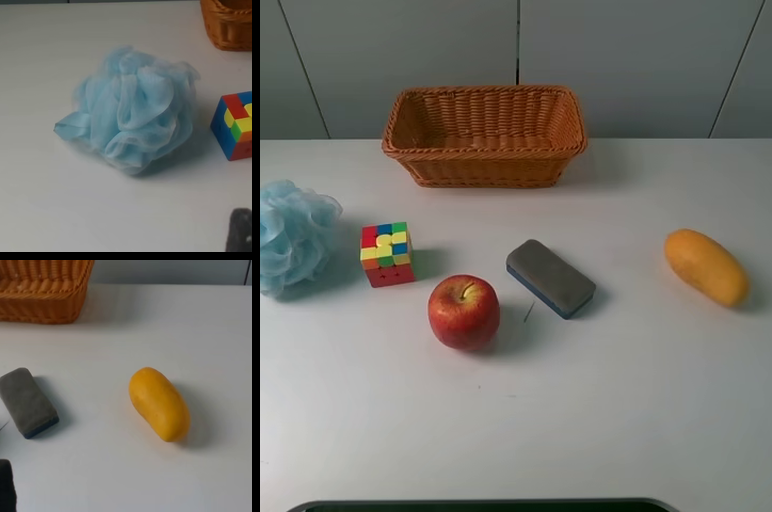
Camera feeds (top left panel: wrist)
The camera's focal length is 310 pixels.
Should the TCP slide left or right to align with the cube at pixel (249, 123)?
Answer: Should be right.
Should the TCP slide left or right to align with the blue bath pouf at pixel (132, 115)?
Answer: Should be right.
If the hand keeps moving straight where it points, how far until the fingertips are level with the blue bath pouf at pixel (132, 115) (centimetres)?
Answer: 21.5 centimetres ahead.
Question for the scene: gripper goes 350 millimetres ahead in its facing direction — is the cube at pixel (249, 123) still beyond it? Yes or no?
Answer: No
